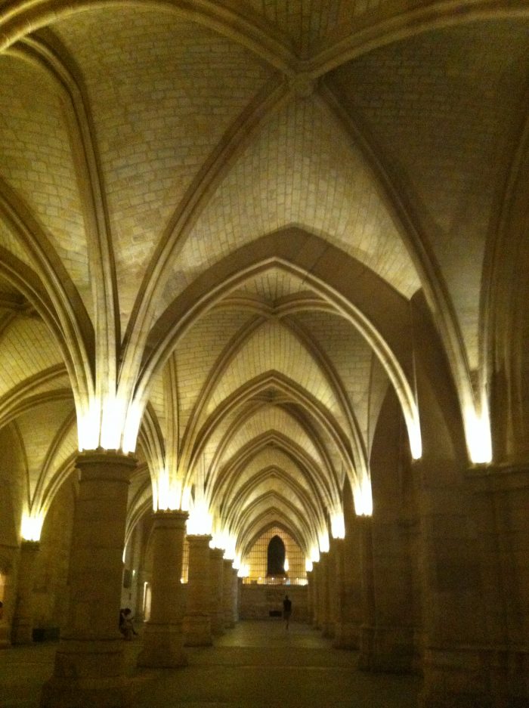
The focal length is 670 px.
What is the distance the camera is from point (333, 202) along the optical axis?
1199cm

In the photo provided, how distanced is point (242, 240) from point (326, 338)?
4.75 m

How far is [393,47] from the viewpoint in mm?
9047

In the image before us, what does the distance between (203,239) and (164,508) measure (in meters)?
7.35

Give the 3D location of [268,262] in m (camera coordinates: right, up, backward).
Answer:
(0.08, 1.80, -13.24)

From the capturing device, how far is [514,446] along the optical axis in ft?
31.5

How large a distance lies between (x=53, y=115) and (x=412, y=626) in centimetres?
1221

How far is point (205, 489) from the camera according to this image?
22.8 metres

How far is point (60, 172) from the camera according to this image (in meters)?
10.6

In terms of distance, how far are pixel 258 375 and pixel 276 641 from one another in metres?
9.61

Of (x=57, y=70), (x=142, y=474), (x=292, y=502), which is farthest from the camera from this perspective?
(x=292, y=502)

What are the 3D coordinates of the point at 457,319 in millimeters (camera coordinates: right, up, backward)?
(3136, 565, -10922)

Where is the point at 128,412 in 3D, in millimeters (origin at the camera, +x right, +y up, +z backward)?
(-2364, -1022, -11656)

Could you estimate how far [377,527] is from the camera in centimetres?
1577

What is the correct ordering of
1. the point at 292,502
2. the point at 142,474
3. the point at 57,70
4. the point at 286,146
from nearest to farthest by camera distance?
the point at 57,70, the point at 286,146, the point at 142,474, the point at 292,502

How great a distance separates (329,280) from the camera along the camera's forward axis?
13.3 m

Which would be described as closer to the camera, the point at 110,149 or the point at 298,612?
the point at 110,149

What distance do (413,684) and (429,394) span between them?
17.5 feet

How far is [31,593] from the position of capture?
2189cm

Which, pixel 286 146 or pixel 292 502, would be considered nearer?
pixel 286 146

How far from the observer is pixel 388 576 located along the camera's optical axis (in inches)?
594

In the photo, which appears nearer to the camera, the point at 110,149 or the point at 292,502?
the point at 110,149

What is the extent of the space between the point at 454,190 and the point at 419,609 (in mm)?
9056
